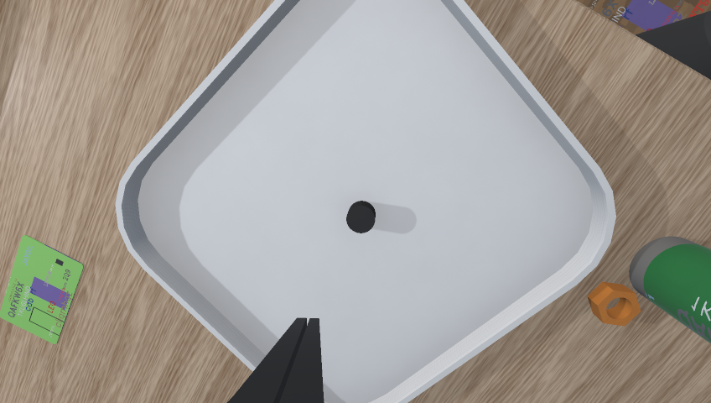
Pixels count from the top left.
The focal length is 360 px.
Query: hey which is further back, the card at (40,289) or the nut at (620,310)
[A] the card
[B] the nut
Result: A
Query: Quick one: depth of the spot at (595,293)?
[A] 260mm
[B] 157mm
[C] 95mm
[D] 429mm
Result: A
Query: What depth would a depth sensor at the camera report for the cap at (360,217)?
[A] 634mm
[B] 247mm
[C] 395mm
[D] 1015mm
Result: B
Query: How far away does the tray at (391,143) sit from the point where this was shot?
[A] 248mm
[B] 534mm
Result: A
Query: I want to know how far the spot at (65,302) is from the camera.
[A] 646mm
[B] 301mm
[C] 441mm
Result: B
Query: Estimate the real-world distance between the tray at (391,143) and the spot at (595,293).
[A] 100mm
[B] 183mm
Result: B
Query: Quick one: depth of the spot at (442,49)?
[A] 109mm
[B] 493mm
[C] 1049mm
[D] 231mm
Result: D
